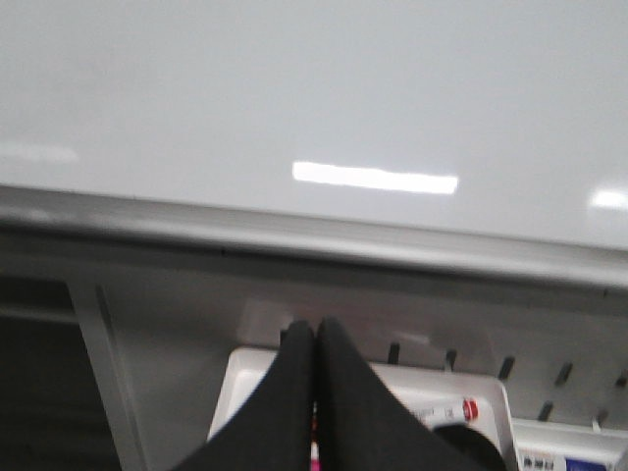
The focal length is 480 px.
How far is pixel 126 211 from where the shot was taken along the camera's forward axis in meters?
0.259

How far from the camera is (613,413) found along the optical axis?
363 mm

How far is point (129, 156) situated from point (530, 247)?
0.707ft

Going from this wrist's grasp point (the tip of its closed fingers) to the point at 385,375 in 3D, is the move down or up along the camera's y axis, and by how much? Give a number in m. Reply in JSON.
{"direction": "down", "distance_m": 0.080}

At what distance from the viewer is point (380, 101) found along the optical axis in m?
0.249

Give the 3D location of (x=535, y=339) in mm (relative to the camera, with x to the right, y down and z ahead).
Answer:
(147, 77, 327)

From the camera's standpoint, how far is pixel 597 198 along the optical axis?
24.4 centimetres

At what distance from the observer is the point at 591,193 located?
244 mm

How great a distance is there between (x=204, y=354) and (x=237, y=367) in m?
0.032

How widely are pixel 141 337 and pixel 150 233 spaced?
14.6 centimetres

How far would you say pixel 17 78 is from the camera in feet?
0.861

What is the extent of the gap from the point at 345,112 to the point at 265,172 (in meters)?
0.052

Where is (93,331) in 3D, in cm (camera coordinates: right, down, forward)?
(-16.7, 7.9, 36.0)

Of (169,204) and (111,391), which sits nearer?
(169,204)

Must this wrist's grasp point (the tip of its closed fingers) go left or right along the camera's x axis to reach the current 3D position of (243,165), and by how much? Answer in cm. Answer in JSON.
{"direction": "left", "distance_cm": 4.0}

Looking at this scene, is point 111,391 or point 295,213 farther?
point 111,391

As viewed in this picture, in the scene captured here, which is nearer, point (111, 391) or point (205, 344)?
point (205, 344)

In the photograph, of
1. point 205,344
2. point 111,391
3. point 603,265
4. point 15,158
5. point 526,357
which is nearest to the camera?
point 603,265

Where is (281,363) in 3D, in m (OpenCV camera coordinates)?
(-0.007, 0.026, 0.091)

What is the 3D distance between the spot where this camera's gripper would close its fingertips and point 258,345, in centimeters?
25.9

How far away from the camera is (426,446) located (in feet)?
0.216

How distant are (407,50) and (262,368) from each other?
0.245 metres

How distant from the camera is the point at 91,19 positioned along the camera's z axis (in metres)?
0.258

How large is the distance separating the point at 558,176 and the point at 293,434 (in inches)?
8.72

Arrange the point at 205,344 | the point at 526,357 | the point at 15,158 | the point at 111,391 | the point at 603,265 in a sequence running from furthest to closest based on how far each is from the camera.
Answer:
1. the point at 111,391
2. the point at 205,344
3. the point at 526,357
4. the point at 15,158
5. the point at 603,265

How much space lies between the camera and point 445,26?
245 mm

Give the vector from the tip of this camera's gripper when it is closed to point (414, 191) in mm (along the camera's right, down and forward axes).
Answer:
(49, -49, 132)
